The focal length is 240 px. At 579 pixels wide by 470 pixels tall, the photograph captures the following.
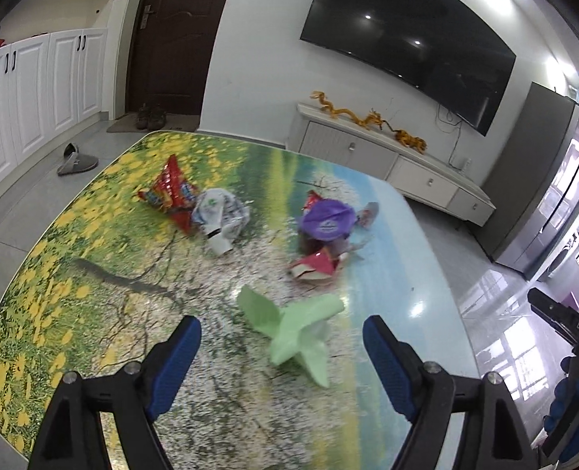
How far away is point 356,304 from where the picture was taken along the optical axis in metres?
0.253

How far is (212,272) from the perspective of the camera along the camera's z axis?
0.233m

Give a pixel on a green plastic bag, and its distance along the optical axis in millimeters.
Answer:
[294,329], 167 millimeters

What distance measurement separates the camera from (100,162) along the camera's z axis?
1102 mm

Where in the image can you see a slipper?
[76,163]

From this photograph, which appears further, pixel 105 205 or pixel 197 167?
pixel 197 167

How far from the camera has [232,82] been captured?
1286mm

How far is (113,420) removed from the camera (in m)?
0.101

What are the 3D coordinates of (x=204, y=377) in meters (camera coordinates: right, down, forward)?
(-0.065, 0.109, 0.155)

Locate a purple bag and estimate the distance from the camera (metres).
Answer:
(327, 220), 0.219 metres

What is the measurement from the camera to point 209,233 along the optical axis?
0.242 m

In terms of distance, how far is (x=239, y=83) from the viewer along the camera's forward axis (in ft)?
4.262

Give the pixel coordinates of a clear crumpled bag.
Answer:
(218, 212)

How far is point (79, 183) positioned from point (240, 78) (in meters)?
1.127

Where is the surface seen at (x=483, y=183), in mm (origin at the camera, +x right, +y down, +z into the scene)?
(1871, -540, 1761)

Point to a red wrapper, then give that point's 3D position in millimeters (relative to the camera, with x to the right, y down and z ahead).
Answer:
(315, 266), at (26, 31, 239)

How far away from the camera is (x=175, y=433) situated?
0.373ft

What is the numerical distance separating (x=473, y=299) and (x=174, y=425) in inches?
63.16

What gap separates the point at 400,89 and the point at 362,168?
66.5cm

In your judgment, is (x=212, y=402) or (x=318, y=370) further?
(x=318, y=370)

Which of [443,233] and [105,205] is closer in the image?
[105,205]

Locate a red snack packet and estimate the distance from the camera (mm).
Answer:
[169, 189], 243 mm

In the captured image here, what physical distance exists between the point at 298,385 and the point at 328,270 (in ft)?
0.373
